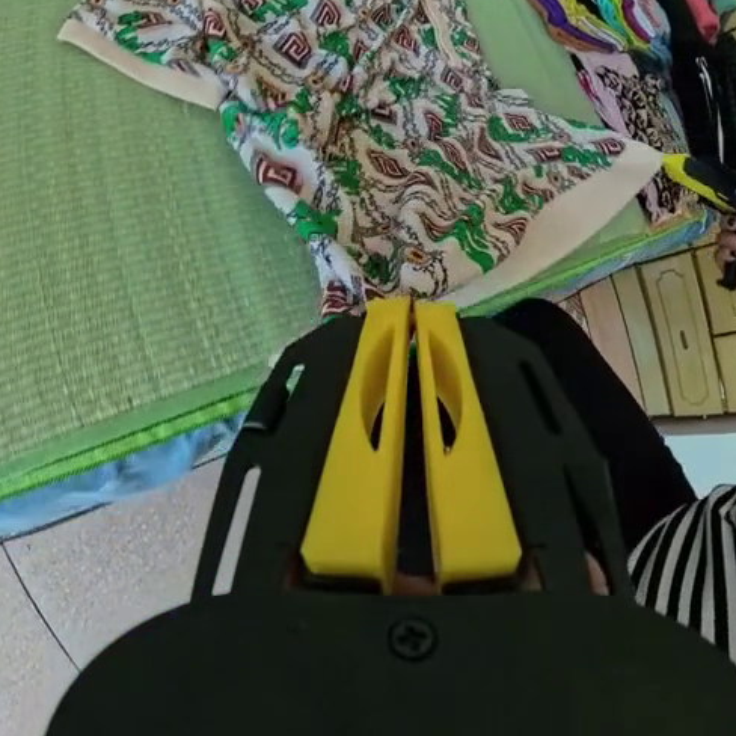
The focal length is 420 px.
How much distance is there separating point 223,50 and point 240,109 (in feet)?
0.31

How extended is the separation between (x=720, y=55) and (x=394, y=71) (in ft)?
5.16

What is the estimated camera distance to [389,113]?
49.5 centimetres

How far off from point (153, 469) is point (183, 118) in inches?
13.36

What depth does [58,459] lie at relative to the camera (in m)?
0.29

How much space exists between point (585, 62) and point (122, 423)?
4.360ft

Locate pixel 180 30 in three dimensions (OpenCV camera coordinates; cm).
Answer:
(-22.5, -36.7, 35.6)

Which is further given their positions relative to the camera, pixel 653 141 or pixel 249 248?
pixel 653 141

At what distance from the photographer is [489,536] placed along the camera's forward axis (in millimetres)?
67

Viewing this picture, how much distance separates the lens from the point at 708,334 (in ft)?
5.97

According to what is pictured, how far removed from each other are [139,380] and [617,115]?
1251 mm

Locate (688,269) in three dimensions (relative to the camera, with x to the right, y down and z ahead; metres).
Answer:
(1.735, -0.498, 1.835)

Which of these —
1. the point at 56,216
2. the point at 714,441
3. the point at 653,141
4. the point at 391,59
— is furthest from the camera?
the point at 714,441

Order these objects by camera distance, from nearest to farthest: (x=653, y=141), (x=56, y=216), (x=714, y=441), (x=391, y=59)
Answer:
(x=56, y=216)
(x=391, y=59)
(x=653, y=141)
(x=714, y=441)

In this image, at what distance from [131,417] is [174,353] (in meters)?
0.07

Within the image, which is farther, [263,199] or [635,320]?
[635,320]

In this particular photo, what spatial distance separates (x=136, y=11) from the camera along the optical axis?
32.8cm

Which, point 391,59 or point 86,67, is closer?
point 86,67

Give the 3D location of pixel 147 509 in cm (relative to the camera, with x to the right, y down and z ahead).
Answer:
(-57.6, 37.4, 100.6)

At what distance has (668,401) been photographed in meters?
2.10

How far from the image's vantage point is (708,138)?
3.663ft

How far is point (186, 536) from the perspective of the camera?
1049mm

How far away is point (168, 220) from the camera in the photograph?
1.166 feet
